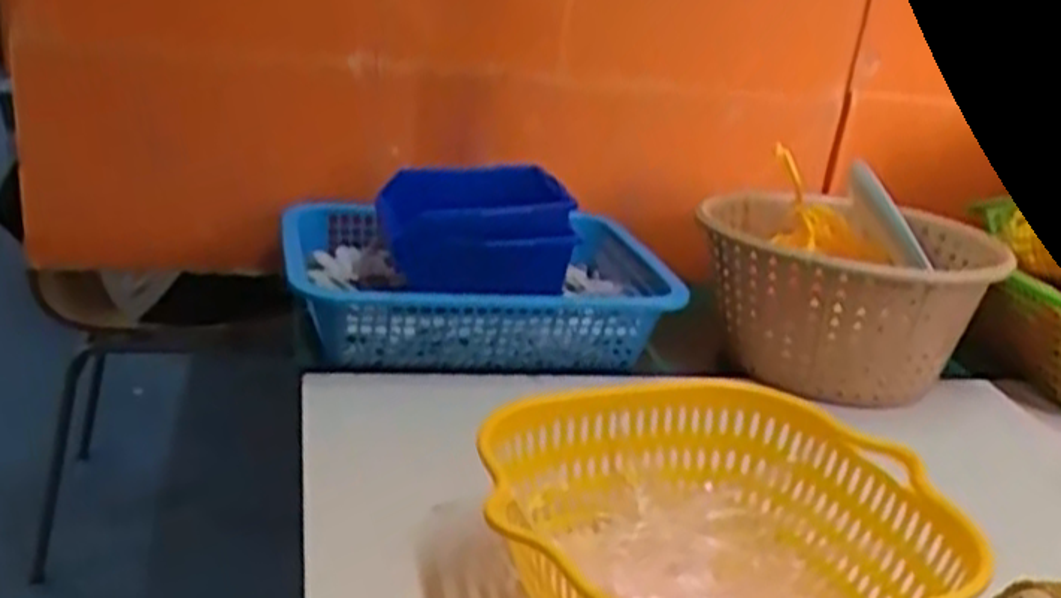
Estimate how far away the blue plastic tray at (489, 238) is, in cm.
76.3
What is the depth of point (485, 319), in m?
0.754
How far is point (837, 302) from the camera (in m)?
0.751
